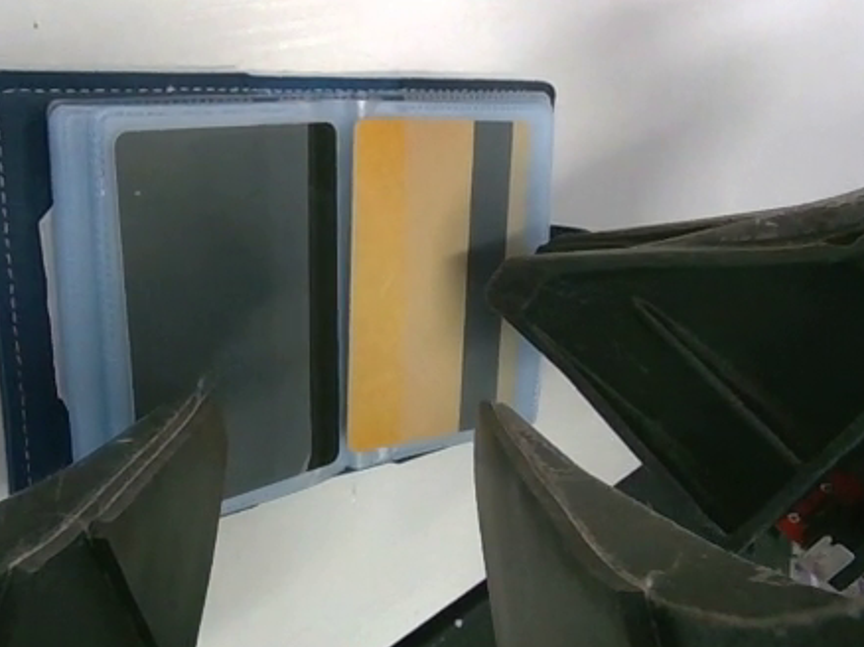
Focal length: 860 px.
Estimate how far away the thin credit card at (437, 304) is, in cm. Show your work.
True span ≈ 8.5 cm
Opposite edges: (434, 437), (442, 119)
Span in the image = √((442 − 434)² + (437 − 119)²) = 318 px
Distance = focal length × true span ÷ span in the image = 860 × 8.5 ÷ 318 = 23.0 cm
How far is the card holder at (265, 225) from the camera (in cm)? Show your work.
True span ≈ 10.0 cm
Opposite edges: (256, 502), (265, 78)
Span in the image = √((265 − 256)² + (502 − 78)²) = 424 px
Distance = focal length × true span ÷ span in the image = 860 × 10.0 ÷ 424 = 20.3 cm
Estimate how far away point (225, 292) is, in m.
0.19
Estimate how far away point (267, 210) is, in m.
0.19
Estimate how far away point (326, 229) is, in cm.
20.2
